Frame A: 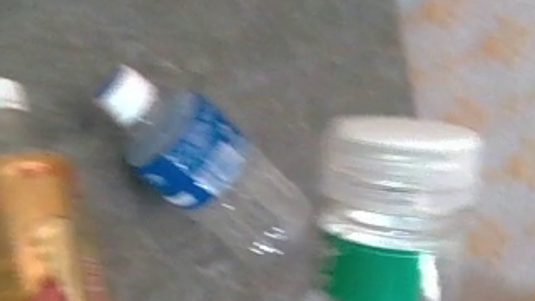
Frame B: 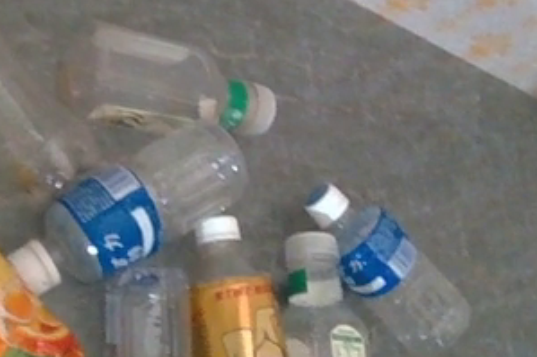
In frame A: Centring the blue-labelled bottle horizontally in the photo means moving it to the right.
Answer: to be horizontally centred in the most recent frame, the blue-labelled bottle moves left.
